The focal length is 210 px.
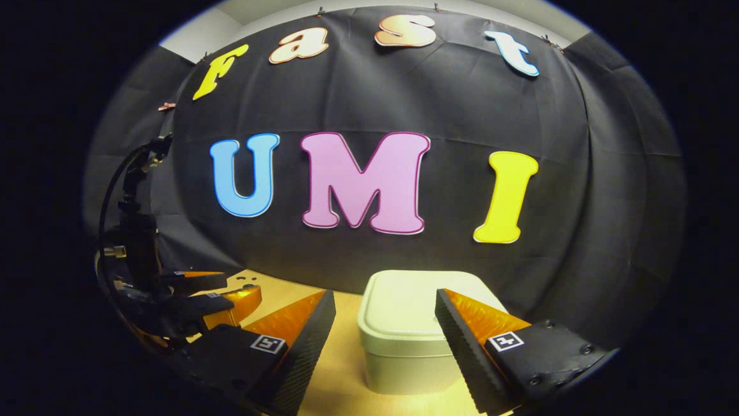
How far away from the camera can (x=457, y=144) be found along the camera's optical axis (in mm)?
465

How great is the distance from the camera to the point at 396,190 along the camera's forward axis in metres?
0.526

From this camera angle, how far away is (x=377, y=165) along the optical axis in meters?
0.516

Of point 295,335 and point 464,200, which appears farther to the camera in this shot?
point 464,200

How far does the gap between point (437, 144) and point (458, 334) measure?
0.489m

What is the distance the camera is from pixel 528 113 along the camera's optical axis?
39.1 centimetres

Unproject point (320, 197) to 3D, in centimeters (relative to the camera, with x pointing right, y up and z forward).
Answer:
(-14.0, 3.5, 56.9)

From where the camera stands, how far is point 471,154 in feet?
1.522

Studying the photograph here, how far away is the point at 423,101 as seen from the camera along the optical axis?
45.4cm

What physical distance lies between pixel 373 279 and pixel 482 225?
1.196 ft

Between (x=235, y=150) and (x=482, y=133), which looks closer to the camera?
(x=482, y=133)

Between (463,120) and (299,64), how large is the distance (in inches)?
21.23

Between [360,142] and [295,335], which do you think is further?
[360,142]

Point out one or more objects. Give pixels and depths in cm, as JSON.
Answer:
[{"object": "closed lid", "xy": [414, 309], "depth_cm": 24.5}]

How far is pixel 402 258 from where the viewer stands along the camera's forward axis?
1.942ft

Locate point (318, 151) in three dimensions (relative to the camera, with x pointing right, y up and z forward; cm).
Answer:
(-14.1, 17.4, 53.0)

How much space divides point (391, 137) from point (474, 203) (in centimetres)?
29.7

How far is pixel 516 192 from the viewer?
45.9 centimetres
